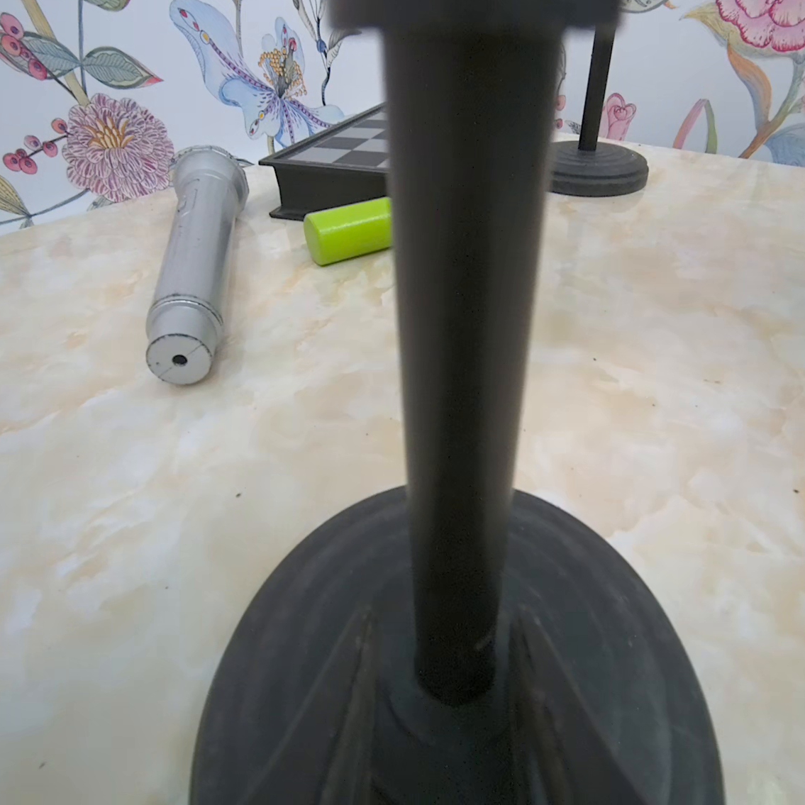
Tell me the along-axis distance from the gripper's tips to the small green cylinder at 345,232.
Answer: 24.2 cm.
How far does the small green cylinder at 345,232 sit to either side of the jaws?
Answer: 6.2 cm left.
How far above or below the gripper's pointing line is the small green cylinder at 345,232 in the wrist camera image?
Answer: 2.4 cm up.
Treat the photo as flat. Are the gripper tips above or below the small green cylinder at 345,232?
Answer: Below.
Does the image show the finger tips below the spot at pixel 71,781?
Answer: No.
